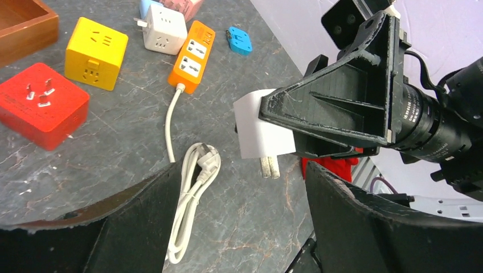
Suppose a caption reads 'the red plastic cube socket appears on the right side of the white plug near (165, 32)'. Is the caption correct?
Answer:
no
If a portrait-mode effect kept the foreground crisp and blurred the background, which of the white plug or the red plastic cube socket would end up blurrier?
Answer:
the white plug
Using screen coordinates where y increases downward, is the dy needed to move a cursor from the red plastic cube socket to the white plug positive or negative?
Answer:
negative
To push the white plug away from the red plastic cube socket, which side of the white plug does my hand go on, left or right, from the camera's view?
Answer:
left
Starting at the camera, which would the arm touch after the longer straight move, the white plug or the red plastic cube socket?
Answer:
the white plug
